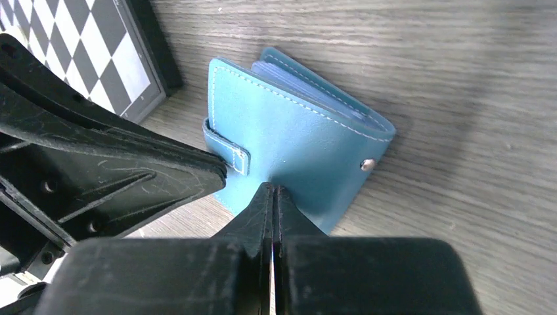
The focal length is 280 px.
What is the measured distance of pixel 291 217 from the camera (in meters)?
0.10

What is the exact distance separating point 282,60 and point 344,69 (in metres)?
0.03

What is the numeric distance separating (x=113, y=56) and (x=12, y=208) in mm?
123

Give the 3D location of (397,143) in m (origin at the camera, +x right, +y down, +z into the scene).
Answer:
(0.048, -0.006, 0.116)

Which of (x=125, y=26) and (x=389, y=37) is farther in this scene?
(x=125, y=26)

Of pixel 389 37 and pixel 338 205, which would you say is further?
pixel 338 205

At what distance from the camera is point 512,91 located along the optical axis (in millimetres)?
88

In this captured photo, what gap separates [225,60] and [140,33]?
0.09 meters

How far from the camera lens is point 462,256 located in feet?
0.37

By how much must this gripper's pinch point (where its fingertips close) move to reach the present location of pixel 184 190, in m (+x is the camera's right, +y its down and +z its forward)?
(-0.048, 0.001, 0.003)

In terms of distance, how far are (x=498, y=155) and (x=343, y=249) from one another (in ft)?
0.30

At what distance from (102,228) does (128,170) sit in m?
0.04

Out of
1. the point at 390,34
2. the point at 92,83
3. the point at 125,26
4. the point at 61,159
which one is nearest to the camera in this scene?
the point at 390,34

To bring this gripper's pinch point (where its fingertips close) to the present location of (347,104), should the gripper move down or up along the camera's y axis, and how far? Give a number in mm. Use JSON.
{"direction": "up", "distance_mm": 40}

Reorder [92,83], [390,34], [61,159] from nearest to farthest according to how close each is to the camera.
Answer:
[390,34], [61,159], [92,83]

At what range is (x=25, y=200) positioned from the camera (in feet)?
0.40

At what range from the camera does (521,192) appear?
0.10 m

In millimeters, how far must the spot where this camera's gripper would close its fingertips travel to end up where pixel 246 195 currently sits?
19

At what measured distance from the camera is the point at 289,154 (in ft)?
0.42

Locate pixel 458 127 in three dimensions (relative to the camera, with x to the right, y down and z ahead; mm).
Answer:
(63, -11, 100)

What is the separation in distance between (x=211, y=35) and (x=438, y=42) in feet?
0.39

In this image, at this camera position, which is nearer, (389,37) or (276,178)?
(389,37)

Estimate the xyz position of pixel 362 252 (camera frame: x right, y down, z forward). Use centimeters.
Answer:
(1.0, 1.1, 3.3)

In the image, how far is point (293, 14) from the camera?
0.13 m

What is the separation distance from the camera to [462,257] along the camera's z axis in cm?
11.3

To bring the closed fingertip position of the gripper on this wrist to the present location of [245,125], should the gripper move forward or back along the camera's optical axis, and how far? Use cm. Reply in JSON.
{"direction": "back", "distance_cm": 1.8}

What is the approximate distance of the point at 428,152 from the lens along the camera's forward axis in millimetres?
109
